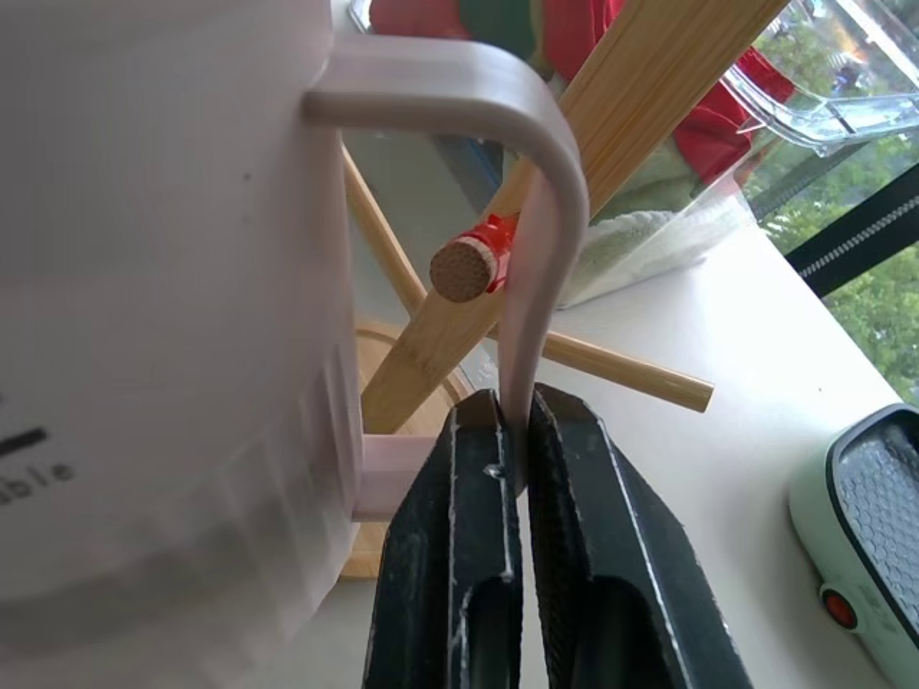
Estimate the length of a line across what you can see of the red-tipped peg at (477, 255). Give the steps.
Actual size ≈ 1.2 cm
Edges: (462, 232), (498, 286)
Size in pixels = sqrt((498 - 462)^2 + (286 - 232)^2) = 65 px
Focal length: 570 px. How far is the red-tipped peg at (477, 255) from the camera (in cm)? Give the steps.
Distance = focal length * actual size / size in pixels = 570 * 1.2 / 65 = 10.5 cm
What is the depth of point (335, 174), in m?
0.072
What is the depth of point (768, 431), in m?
0.386
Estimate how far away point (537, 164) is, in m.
0.063
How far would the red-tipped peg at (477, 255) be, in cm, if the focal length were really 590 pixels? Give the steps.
Distance = focal length * actual size / size in pixels = 590 * 1.2 / 65 = 10.9 cm
